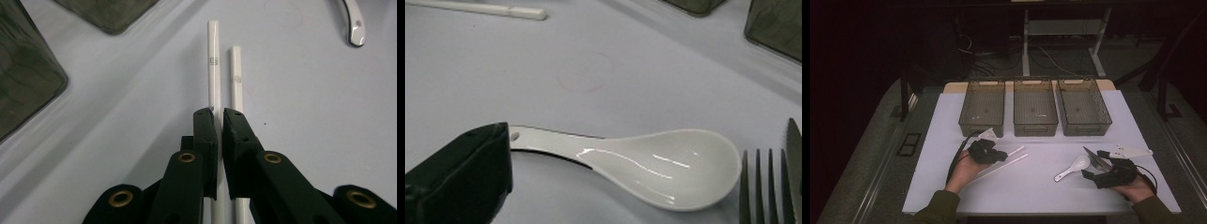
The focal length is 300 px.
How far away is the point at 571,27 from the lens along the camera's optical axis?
242 mm

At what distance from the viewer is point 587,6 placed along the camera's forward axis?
0.843ft

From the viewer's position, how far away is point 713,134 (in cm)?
13.9

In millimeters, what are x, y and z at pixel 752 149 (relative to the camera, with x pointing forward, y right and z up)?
(152, 78, -20)

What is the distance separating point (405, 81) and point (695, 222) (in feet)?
0.73

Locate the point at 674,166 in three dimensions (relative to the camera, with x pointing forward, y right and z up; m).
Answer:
(0.144, 0.034, -0.026)

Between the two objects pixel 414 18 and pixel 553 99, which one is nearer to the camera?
pixel 553 99

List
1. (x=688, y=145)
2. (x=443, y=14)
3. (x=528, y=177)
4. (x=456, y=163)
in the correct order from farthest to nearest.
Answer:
(x=443, y=14)
(x=528, y=177)
(x=688, y=145)
(x=456, y=163)

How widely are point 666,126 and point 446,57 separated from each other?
182 millimetres

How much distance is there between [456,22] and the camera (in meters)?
0.27

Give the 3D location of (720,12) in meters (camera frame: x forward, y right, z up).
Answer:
(0.224, 0.089, 0.077)

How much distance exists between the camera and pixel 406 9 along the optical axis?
0.30 m

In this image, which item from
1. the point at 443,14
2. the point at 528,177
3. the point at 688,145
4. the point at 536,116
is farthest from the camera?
the point at 443,14

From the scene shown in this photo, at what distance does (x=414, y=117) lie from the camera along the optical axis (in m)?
0.21

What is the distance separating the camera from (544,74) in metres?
0.21

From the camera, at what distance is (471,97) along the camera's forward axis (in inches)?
8.28

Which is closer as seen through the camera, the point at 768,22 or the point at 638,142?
the point at 638,142

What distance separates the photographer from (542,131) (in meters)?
0.17

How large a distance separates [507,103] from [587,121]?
0.191ft

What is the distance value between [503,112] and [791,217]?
168 mm

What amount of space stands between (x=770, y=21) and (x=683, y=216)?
0.13 metres

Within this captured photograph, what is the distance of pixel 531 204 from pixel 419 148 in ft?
0.28

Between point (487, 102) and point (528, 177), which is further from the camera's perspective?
point (487, 102)
